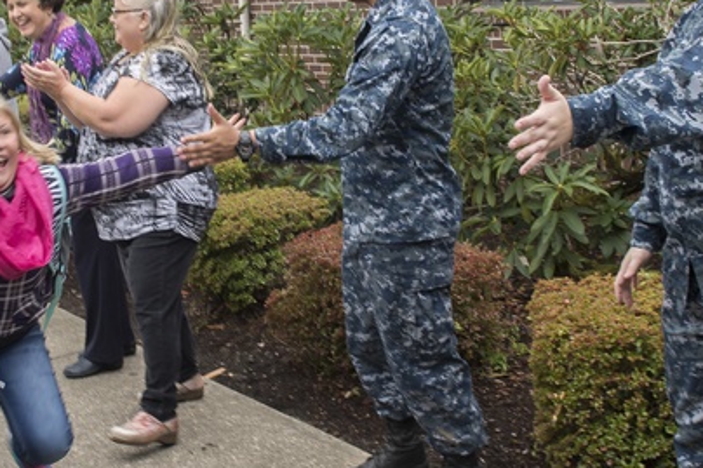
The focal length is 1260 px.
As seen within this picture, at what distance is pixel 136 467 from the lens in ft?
15.5

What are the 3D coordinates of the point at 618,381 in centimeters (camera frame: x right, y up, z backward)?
(83, -46, -403)

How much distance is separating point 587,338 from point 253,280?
8.97ft

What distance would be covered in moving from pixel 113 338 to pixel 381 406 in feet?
6.08

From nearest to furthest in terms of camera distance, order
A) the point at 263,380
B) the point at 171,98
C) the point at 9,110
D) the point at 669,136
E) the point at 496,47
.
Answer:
1. the point at 669,136
2. the point at 9,110
3. the point at 171,98
4. the point at 263,380
5. the point at 496,47

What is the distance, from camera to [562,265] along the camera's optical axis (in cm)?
601

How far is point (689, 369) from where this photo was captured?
126 inches

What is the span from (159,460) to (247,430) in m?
0.41

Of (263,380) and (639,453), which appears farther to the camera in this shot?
(263,380)

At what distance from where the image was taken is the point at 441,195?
4042 millimetres

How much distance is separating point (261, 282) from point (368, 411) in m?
1.44

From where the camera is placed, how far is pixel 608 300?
167 inches

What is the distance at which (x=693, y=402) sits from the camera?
3.22 metres

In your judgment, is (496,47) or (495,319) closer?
(495,319)

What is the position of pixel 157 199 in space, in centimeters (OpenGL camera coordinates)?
(-75, 13, -480)

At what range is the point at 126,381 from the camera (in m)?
5.69

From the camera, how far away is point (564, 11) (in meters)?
7.51

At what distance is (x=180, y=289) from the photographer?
16.2 ft

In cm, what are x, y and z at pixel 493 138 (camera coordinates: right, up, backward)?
(67, 46, -605)

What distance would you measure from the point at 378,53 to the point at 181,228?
1.34m

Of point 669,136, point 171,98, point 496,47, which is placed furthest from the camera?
point 496,47

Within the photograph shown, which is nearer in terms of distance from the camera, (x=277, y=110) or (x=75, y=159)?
(x=75, y=159)

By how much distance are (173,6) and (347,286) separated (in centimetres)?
139
